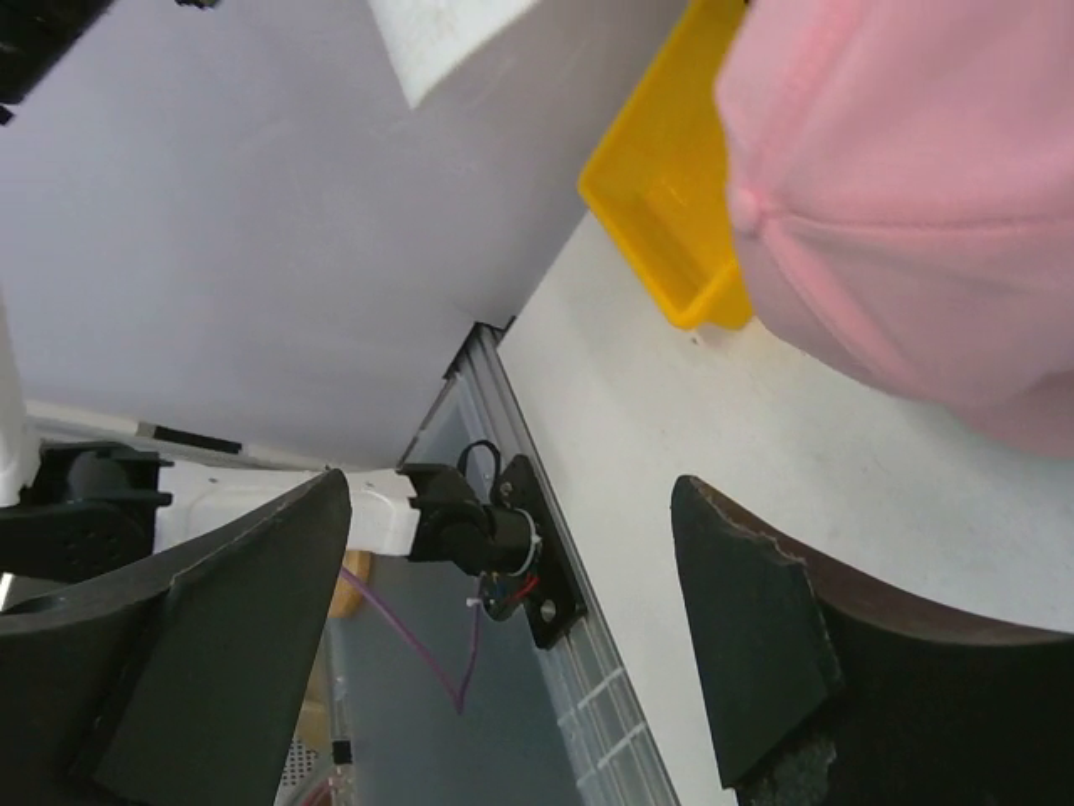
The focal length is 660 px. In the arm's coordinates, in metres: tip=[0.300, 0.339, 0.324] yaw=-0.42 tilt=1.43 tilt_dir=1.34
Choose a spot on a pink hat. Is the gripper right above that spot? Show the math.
Pink hat: pixel (900, 130)
Spot straight below the gripper: (1030, 616)
Error right in the picture ≈ 0.078 m (as if seen from straight overhead; perspective puts the point's pixel left of the landing spot)
Error up in the picture ≈ 0.088 m
Picture right, in the arm's axes = (cos(yaw), sin(yaw)) = (cos(-0.42), sin(-0.42)) = (0.913, -0.408)
Picture up, in the arm's axes = (-sin(yaw), cos(yaw)) = (0.408, 0.913)
Move = error right × picture right + error up × picture up = 0.078 × (0.913, -0.408) + 0.088 × (0.408, 0.913) = (0.107, 0.049) m
Target = tip + move = (0.300, 0.339) + (0.107, 0.049) = (0.407, 0.388) m
Distance to move = √(0.107² + 0.049²) = 0.118 m
Lined up (within 0.02 m)? 0.118 ≥ 0.02, so no
